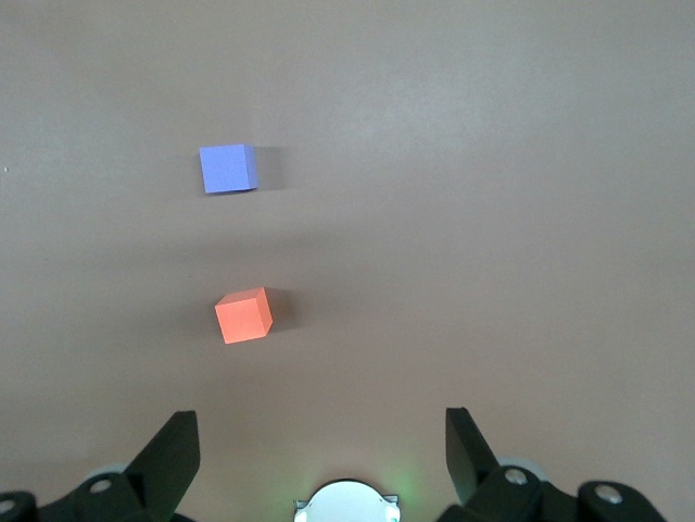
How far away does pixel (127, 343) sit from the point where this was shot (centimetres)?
It's about 68.7 cm away.
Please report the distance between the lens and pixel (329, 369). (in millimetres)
Roughly 696 mm.
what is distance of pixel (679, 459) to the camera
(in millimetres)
I'd estimate 734 mm.
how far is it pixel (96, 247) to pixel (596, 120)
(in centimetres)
Roughly 77.8 cm in a straight line.
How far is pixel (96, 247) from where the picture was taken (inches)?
The camera is 25.6 in from pixel (96, 247).
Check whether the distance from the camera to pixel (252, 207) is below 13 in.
no
